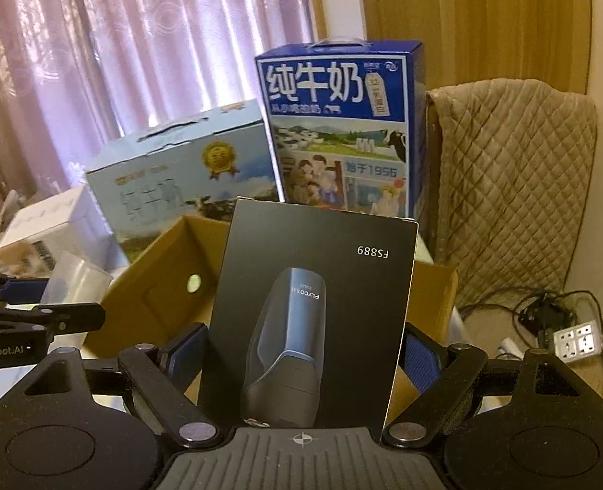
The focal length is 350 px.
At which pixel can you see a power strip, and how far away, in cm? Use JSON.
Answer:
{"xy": [579, 343], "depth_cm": 56.7}

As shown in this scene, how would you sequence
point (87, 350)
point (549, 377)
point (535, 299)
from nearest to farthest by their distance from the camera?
point (549, 377)
point (87, 350)
point (535, 299)

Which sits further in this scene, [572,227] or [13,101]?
[13,101]

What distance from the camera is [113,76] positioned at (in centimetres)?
116.5

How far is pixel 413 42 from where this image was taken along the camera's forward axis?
0.410 metres

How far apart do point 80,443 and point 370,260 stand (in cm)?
9.4

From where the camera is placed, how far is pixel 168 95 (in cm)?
126.4

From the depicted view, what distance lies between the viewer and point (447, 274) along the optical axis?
1.011 feet

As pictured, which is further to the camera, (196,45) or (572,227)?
(196,45)

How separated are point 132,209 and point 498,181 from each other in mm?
626

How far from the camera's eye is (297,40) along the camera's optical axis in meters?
1.211

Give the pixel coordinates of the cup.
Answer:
(78,280)

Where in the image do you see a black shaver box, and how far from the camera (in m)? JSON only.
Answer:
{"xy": [313, 295], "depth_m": 0.111}

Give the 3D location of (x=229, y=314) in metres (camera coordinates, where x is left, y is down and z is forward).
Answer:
(0.024, 0.023, 0.117)

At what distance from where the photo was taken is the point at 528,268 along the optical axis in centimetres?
72.3

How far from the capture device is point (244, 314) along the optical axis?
0.116 m

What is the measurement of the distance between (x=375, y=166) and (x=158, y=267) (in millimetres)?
321

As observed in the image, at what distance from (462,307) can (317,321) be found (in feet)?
2.501

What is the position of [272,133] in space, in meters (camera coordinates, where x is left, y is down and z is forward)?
(0.046, -0.174, 0.540)

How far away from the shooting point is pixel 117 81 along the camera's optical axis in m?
1.181
